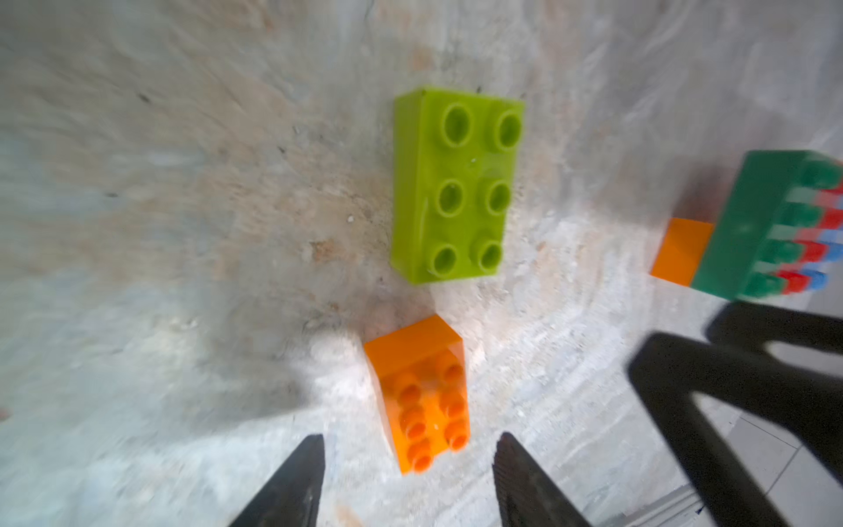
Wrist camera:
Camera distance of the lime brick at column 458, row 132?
77 mm, roughly.
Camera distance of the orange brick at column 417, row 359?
93 mm, roughly.
